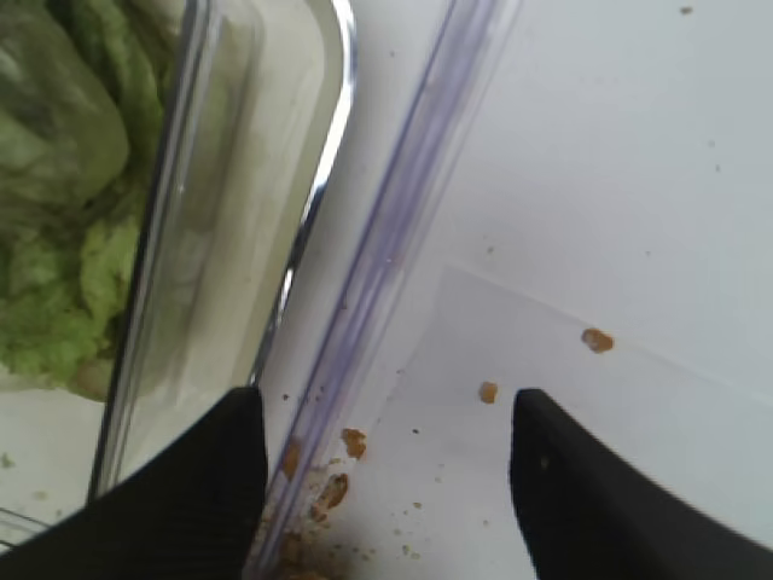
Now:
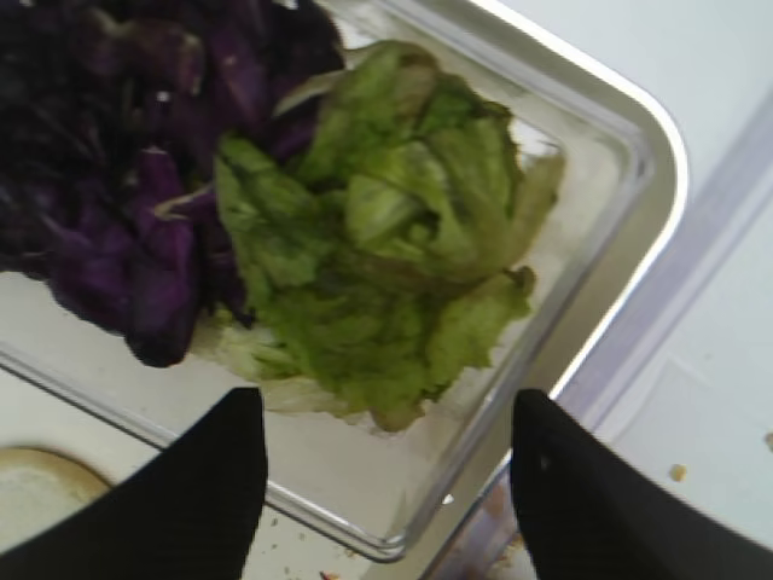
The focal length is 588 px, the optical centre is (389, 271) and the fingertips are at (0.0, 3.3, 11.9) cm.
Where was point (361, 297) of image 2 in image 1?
out of view
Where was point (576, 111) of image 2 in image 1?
out of view
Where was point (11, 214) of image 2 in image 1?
out of view
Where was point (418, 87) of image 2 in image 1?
out of view
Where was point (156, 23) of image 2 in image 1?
out of view
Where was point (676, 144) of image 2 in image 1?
out of view
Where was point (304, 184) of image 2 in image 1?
out of view
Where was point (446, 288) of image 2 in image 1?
[68, 213]
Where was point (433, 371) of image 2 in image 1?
[93, 322]
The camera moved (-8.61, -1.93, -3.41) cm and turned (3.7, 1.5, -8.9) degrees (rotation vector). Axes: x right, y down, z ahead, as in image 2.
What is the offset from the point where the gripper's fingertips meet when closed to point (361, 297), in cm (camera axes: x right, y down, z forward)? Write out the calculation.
In image 1: out of view, so can't triangulate
Depth by eye ~ 16.1 cm
Right of the camera = (x - centre x) * depth / focal length = (361 - 389) * 16.1 / 588 = -0.8 cm
Down from the camera = (y - centre y) * depth / focal length = (297 - 271) * 16.1 / 588 = 0.7 cm
Offset = (right, down, depth) - fingertips = (-0.8, 0.7, 16.1) - (0.0, 3.3, 11.9) = (-0.8, -2.6, 4.2) cm
Between the fingers? no
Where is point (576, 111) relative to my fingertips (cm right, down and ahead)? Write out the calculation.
In image 1: out of view, so can't triangulate
Depth by eye ~ 17.7 cm
Right of the camera = (x - centre x) * depth / focal length = (576 - 389) * 17.7 / 588 = 5.6 cm
Down from the camera = (y - centre y) * depth / focal length = (111 - 271) * 17.7 / 588 = -4.8 cm
Offset = (right, down, depth) - fingertips = (5.6, -4.8, 17.7) - (0.0, 3.3, 11.9) = (5.6, -8.1, 5.8) cm
Between the fingers? no
